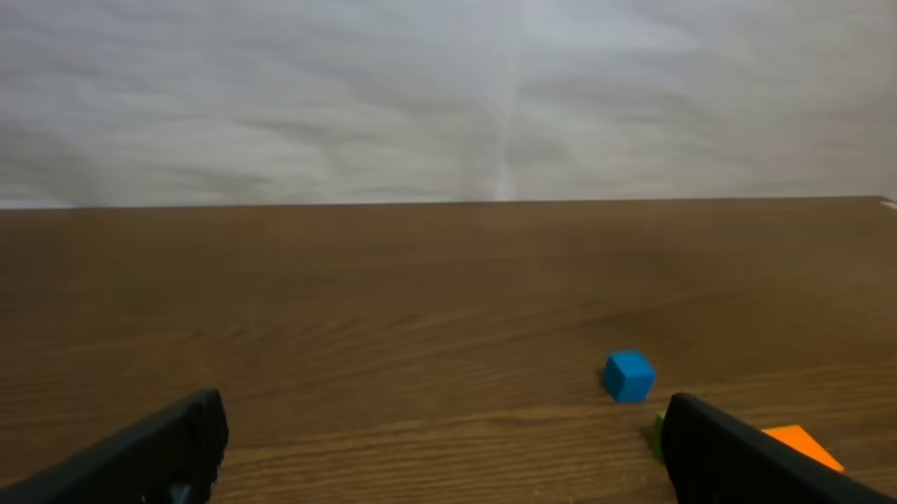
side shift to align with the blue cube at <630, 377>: Right: 0.130 m.
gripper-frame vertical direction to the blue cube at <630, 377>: Down.
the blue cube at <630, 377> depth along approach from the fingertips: 0.198 m.
